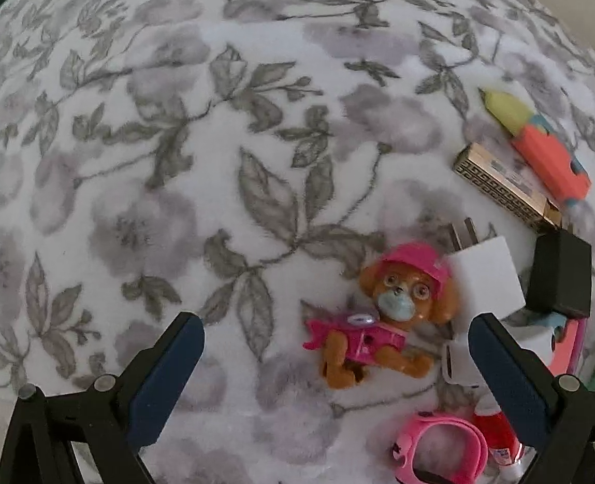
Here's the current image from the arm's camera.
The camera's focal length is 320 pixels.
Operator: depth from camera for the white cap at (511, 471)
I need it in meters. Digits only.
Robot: 0.124
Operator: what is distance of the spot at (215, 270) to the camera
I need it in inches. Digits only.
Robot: 6.3
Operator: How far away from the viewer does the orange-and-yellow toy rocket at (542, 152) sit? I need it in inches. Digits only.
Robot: 6.3
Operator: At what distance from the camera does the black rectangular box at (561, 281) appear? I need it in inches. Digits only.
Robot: 5.3
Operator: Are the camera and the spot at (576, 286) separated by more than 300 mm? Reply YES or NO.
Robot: NO
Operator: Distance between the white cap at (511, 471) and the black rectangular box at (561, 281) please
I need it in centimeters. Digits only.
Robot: 12.4
